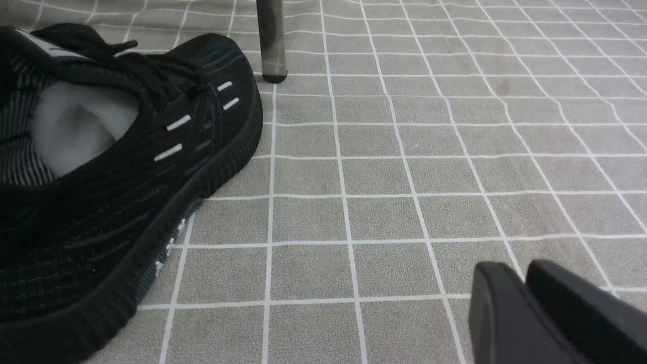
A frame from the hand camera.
[INFO] the spot at (527,143) distance from lens (centimetres): 36
[INFO] lens-to-spot at (274,289) distance (centimetres): 25
[INFO] depth to the spot at (451,321) (centimetres): 24
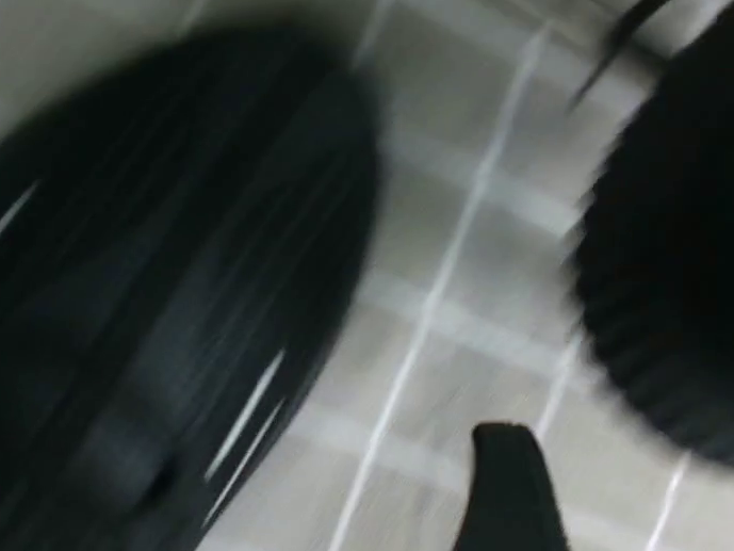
[INFO] the spot at (419,20) distance from lens (centimetres): 28
[INFO] lens-to-spot at (95,415) distance (centimetres): 22
[INFO] depth to the spot at (328,194) (centimetres): 25
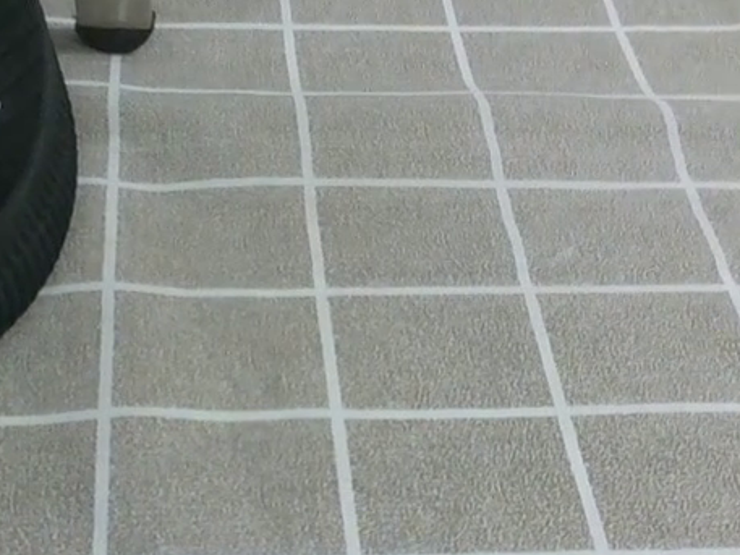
[INFO] the spot at (530,450) distance from lens (centimetres): 30
[INFO] lens-to-spot at (562,453) distance (centimetres): 30
[INFO] depth to the spot at (345,293) (centimetres): 34
